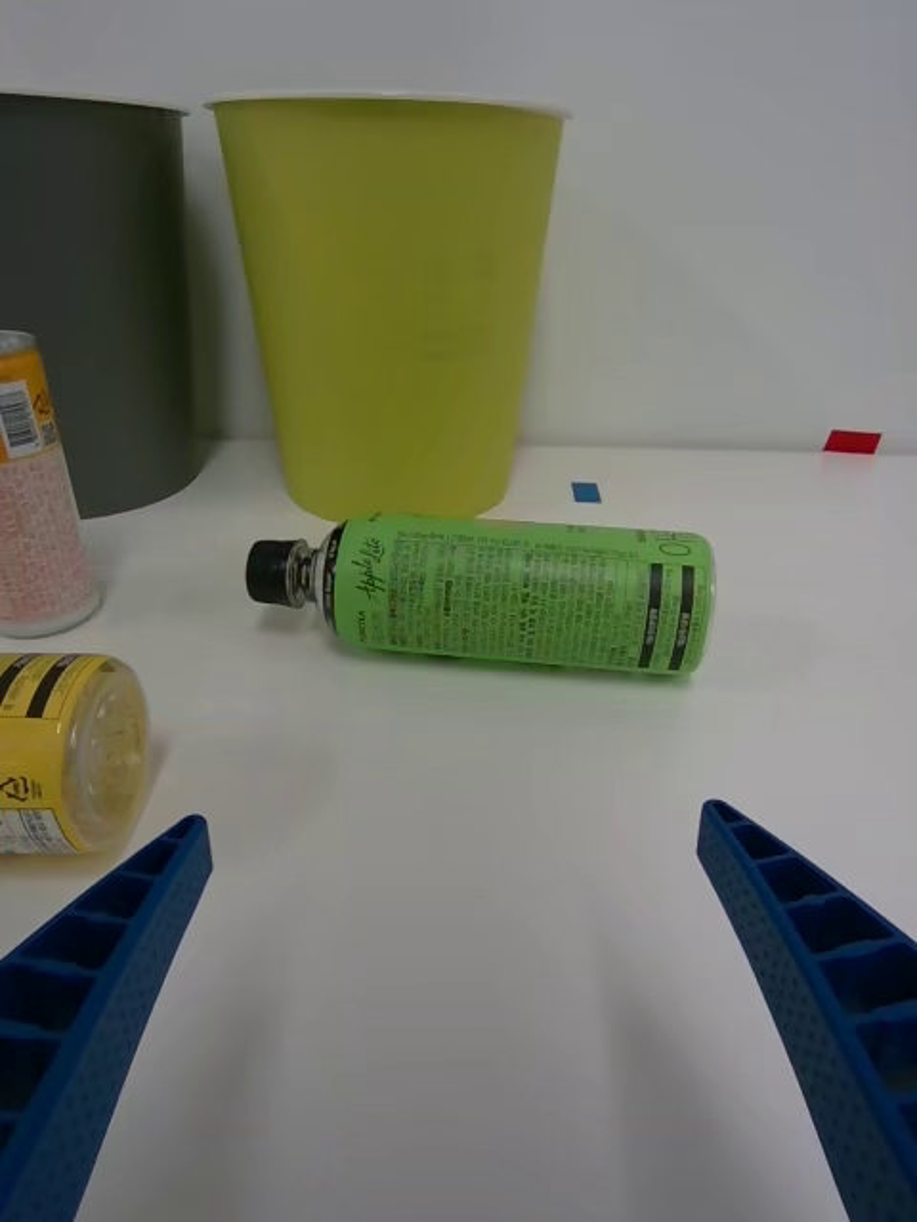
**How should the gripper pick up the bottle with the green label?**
Close the fingers gently across the middle of its body so it doesn't roll away.

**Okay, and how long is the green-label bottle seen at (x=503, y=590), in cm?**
Best guess, 20.6 cm.

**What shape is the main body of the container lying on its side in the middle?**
A cylinder with rounded shoulders

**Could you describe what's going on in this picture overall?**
Two open bins, one dark gray and one yellow-green, stand against a white wall on a white surface. In front of them are a bottle with a green label and another with a yellow label, both lying down, plus an upright can at the left edge. Two blue ribbed gripper fingers reach in from the bottom corners.

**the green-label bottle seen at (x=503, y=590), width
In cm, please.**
Close to 6.2 cm.

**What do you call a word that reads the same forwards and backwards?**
A palindrome

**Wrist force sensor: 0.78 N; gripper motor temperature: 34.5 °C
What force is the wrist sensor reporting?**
The wrist force sensor reports 0.78 N.

